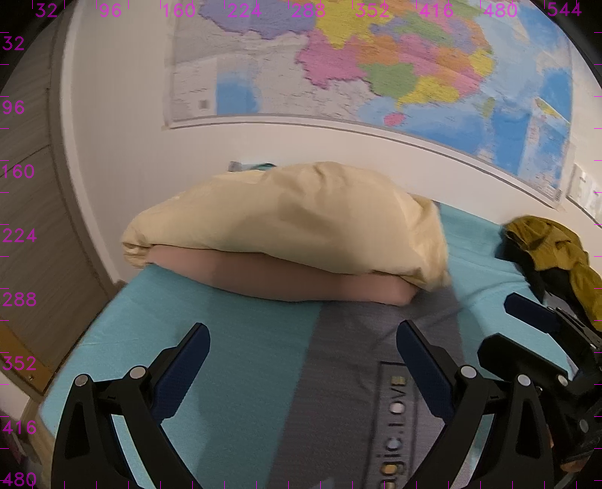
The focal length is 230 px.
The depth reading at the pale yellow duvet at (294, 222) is 0.22 m.
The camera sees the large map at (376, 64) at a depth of 0.29 m.
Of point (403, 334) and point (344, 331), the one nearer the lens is point (403, 334).
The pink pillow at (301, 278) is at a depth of 0.22 m.
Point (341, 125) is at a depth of 0.37 m.
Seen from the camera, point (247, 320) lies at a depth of 0.21 m.
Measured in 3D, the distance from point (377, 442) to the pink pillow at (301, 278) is 0.16 m.
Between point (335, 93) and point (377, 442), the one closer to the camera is point (377, 442).
